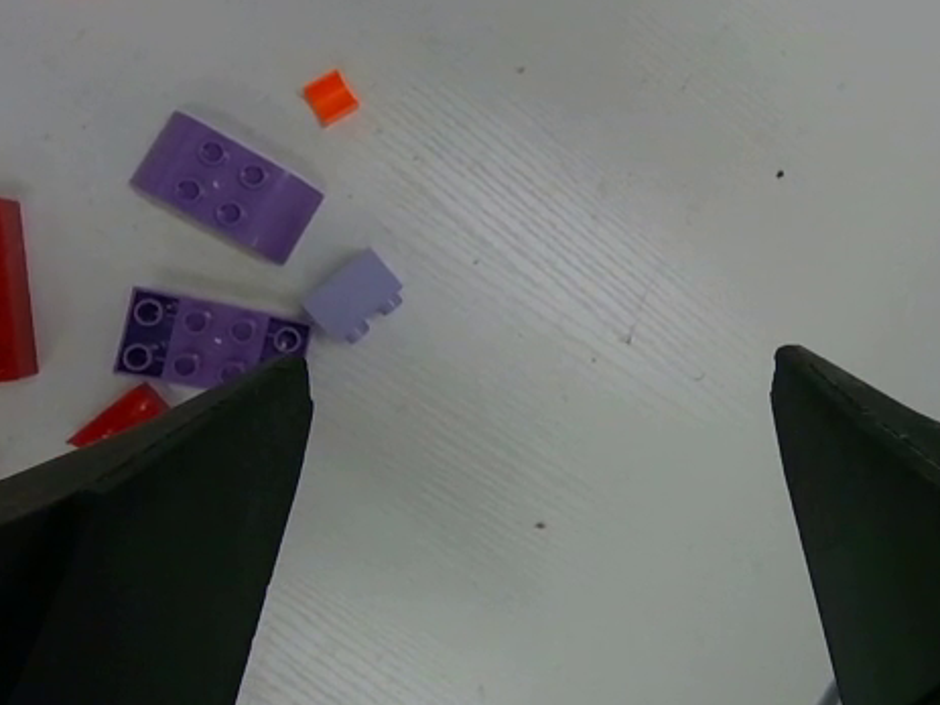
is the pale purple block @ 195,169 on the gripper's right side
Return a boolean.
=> False
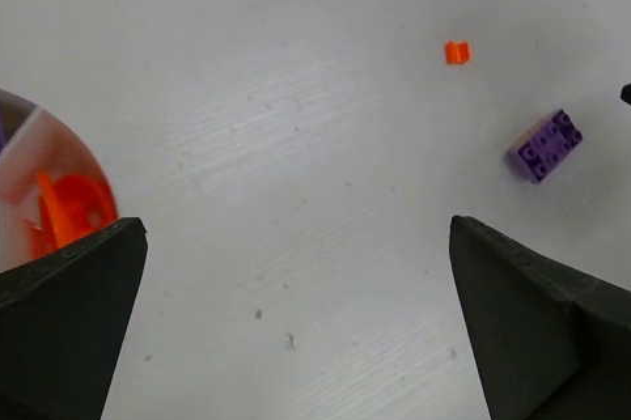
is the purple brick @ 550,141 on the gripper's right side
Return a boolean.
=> True
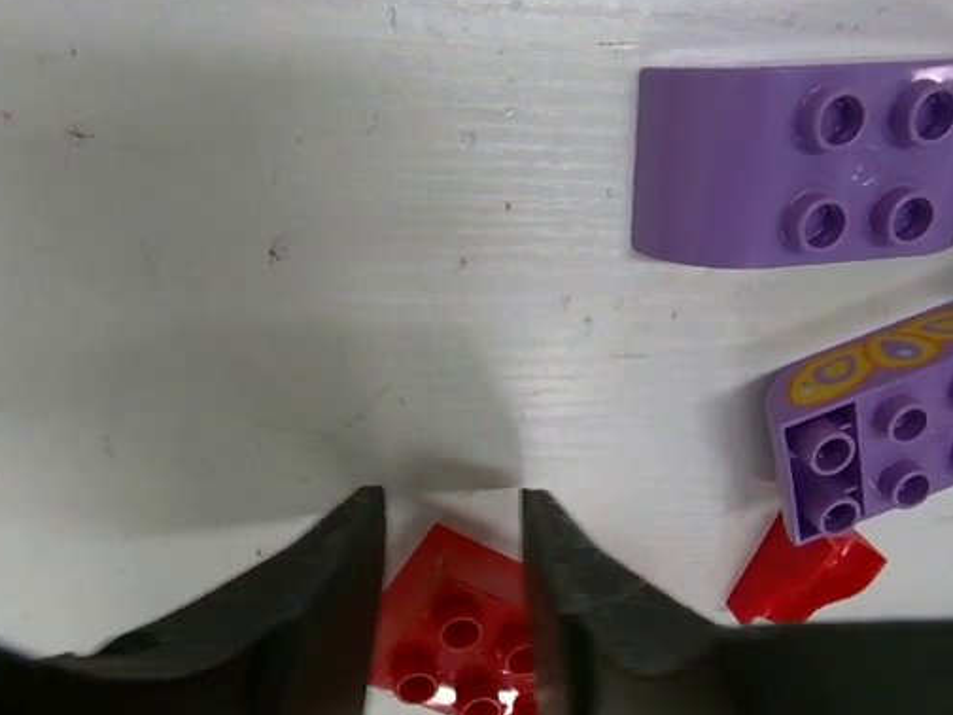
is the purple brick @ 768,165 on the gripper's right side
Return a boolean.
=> True
